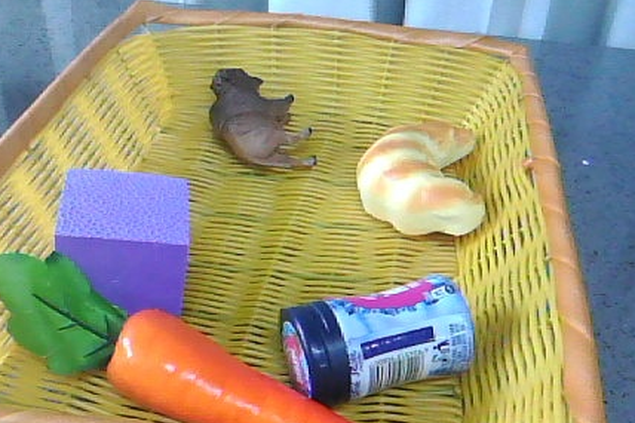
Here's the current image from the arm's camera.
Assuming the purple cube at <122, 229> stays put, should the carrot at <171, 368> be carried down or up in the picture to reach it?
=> up
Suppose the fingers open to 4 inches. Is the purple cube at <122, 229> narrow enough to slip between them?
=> Yep
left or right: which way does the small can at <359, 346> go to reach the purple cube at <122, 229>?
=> left
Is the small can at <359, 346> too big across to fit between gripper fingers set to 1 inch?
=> Yep
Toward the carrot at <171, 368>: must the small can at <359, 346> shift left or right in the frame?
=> left
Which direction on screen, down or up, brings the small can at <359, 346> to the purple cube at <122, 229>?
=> up
